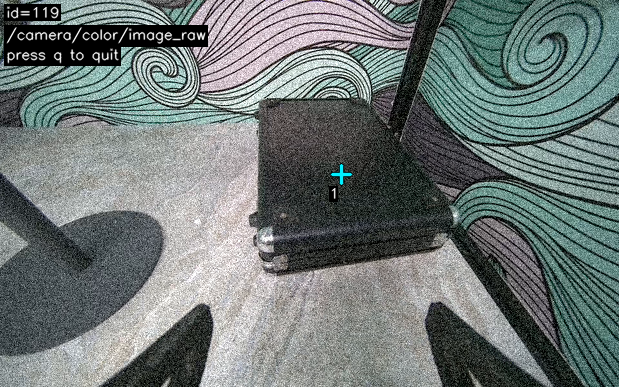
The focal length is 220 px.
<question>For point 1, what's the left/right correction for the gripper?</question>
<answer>3.2 cm to the right</answer>
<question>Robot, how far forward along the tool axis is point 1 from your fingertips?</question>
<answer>19.1 cm</answer>
